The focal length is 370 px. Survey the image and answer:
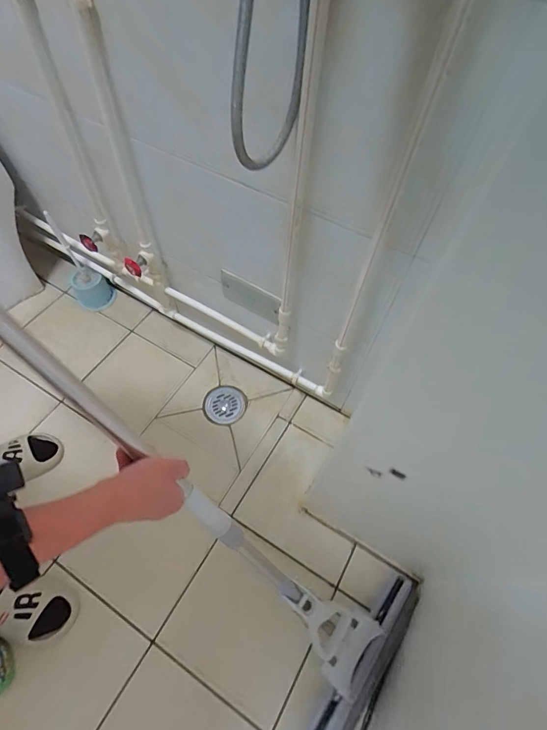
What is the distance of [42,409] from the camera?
1164 mm

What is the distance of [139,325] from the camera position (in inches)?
49.14

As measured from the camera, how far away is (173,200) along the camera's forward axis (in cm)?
78.7

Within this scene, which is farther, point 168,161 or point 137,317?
point 137,317

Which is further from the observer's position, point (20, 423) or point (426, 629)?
point (20, 423)

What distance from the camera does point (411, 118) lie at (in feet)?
1.55

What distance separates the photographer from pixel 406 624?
2.784ft

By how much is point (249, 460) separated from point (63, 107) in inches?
35.82

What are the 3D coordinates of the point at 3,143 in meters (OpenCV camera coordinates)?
(-0.742, -0.607, 1.024)

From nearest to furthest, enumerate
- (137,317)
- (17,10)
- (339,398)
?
(17,10) → (339,398) → (137,317)

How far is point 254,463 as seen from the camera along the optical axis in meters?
1.04

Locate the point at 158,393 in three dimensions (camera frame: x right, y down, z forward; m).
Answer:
(-0.351, 0.088, 1.141)

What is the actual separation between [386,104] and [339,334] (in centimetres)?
46.5

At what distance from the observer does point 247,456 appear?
3.437 feet

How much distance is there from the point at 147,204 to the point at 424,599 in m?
1.11

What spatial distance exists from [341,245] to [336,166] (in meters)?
0.13

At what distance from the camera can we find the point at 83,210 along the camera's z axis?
106.2 cm

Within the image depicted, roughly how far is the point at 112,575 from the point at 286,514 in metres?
0.43

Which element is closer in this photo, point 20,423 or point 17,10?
point 17,10

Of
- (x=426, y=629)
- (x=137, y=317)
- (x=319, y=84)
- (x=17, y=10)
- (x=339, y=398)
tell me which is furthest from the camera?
(x=137, y=317)

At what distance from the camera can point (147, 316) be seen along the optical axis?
126.4cm

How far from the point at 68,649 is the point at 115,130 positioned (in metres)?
1.20

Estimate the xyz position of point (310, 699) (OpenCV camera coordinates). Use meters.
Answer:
(0.074, 0.671, 0.748)
